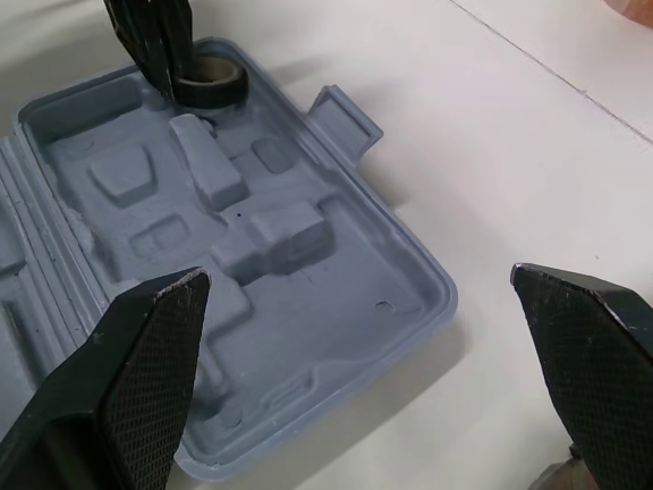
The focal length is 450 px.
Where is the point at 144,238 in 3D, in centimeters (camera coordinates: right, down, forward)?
(-8.1, -0.3, 19.6)

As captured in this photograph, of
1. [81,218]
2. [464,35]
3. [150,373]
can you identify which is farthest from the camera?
[464,35]

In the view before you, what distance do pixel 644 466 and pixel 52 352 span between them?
6.81 inches

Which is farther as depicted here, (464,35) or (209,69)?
(464,35)

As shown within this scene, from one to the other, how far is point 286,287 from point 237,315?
24 mm

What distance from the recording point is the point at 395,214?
0.649 ft

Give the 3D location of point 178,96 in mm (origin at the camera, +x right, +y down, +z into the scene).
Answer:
(-75, -75, 224)

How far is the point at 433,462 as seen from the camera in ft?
0.533

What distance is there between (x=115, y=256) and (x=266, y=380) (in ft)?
0.281

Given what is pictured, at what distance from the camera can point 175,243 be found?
0.641ft

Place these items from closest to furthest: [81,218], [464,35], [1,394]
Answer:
[1,394] < [81,218] < [464,35]

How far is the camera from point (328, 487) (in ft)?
0.506

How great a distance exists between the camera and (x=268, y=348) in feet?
0.572

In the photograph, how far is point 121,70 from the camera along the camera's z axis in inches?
8.95

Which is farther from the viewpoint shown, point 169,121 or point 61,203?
point 169,121

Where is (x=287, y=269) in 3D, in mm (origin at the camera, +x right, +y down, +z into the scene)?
(-17, 11, 193)

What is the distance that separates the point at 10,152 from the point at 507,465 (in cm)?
25.1

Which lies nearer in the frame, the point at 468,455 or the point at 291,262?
the point at 468,455

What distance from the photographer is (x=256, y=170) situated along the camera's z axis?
21.7cm

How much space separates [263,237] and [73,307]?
0.078 meters

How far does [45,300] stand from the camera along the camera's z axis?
6.55 inches

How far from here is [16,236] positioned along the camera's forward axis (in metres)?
0.188

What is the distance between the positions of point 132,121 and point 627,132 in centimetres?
28.8
